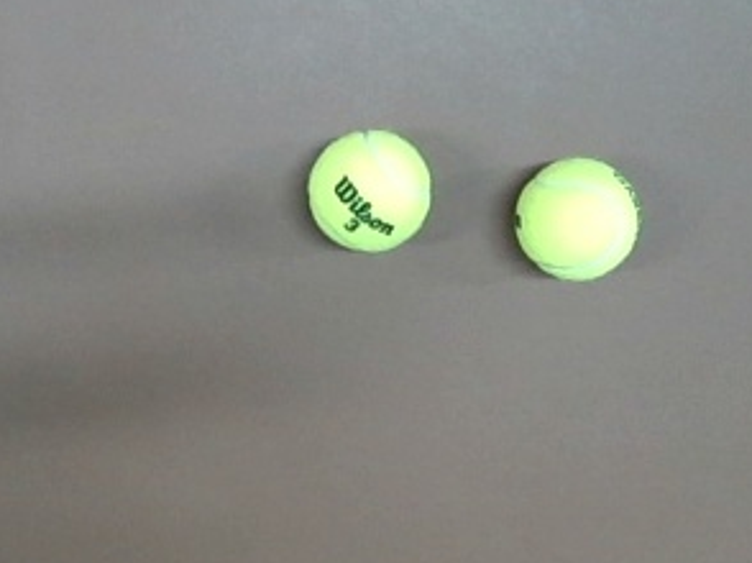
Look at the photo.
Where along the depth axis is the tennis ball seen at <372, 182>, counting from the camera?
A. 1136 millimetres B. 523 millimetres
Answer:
B
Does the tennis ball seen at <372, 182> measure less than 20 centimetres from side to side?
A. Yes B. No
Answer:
A
